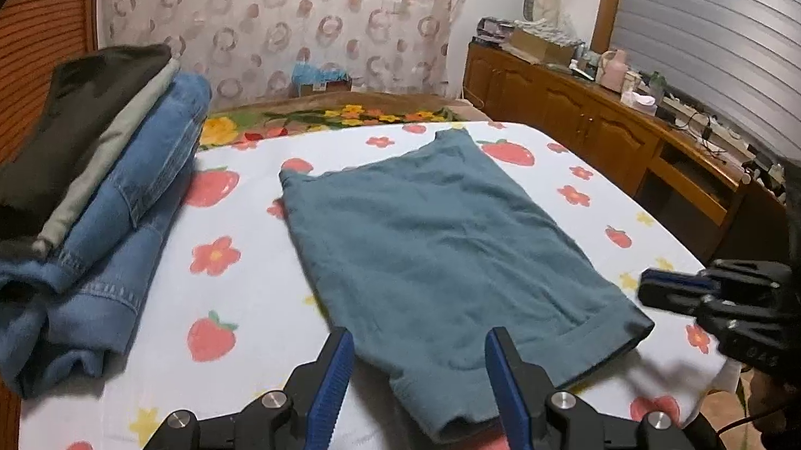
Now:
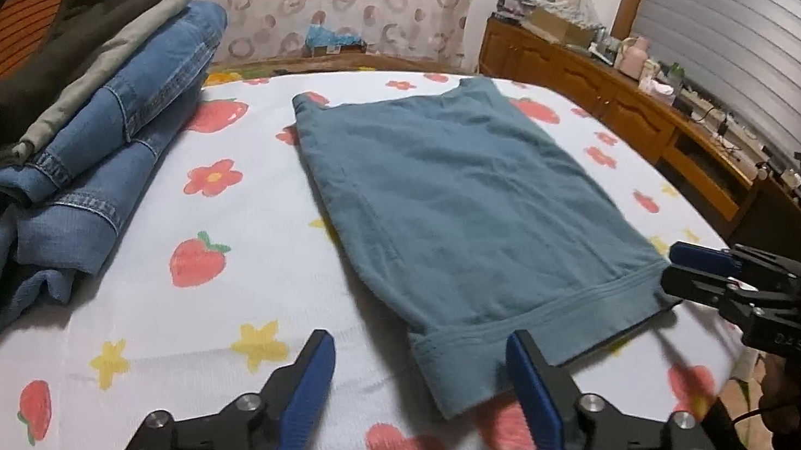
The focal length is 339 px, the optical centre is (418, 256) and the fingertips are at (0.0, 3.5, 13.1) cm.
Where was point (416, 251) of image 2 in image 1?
[395, 322]
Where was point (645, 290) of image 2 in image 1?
[612, 325]
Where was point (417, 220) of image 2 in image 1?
[395, 292]
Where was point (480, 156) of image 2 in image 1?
[452, 220]
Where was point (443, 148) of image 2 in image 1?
[417, 215]
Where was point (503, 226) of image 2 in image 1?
[472, 289]
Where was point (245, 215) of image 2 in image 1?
[248, 294]
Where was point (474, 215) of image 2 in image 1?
[447, 281]
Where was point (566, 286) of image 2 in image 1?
[528, 341]
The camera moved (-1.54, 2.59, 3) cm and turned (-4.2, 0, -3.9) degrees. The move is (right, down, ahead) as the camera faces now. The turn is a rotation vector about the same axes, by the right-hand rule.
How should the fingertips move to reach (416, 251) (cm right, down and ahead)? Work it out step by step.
Same point in image 1: (395, 322)
Lens distortion: small
Corrected for the turn = (395, 322) rotated by (4.2, 0, 3.9) degrees = (392, 295)
Shift in y = 295 - 251 = 44 px
Pixels from centre = 295 - 256 = 39 px
Depth = (focal length · move down - pixels from centre · move ahead) / shift = (339 · 2.59 - 39 · 3) / 44 = (878.01 - 117) / 44 = 761.01 / 44 = 17.3 cm
Right of the camera = (x - centre x) · depth / focal length = (416 - 418) · 17.3 / 339 = -0.1 cm
Down from the camera = (y - centre y) · depth / focal length = (251 - 256) · 17.3 / 339 = -0.3 cm
Offset = (right, down, depth) - fingertips = (-0.1, -0.3, 17.3) - (0.0, 3.5, 13.1) = (-0.1, -3.8, 4.2) cm
Is that point where the fingertips would close? no
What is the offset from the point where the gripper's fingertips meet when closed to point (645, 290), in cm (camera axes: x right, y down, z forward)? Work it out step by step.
Same point in image 1: (612, 325)
Lens distortion: too large to triangulate
Depth by eye ≈ 17.7 cm
Right of the camera ≈ 14.3 cm
Down from the camera ≈ 2.1 cm
Offset = (right, down, depth) - fingertips = (14.3, 2.1, 17.7) - (0.0, 3.5, 13.1) = (14.3, -1.4, 4.6) cm
Is that point where the fingertips would close? no
